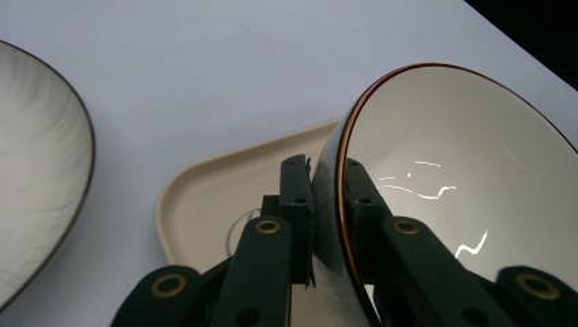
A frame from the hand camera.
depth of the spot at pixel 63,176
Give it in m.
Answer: Roughly 0.15 meters
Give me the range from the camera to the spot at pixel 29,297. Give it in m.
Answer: Roughly 0.13 meters
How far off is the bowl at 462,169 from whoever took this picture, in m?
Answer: Roughly 0.12 meters
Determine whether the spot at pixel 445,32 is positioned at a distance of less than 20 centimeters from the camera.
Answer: No
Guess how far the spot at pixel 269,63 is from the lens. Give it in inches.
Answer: Roughly 10 inches
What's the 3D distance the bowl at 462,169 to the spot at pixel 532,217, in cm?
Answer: Roughly 3 centimeters
